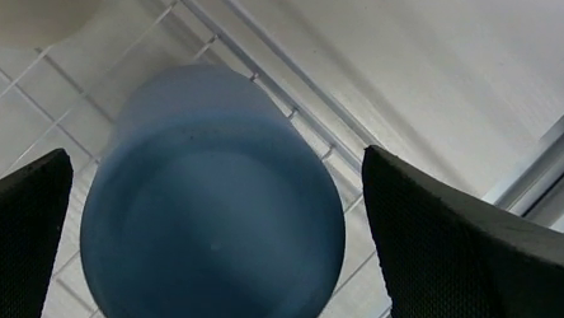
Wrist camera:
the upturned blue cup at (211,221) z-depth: 4.3 inches
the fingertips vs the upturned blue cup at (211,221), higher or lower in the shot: higher
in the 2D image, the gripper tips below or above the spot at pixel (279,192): above
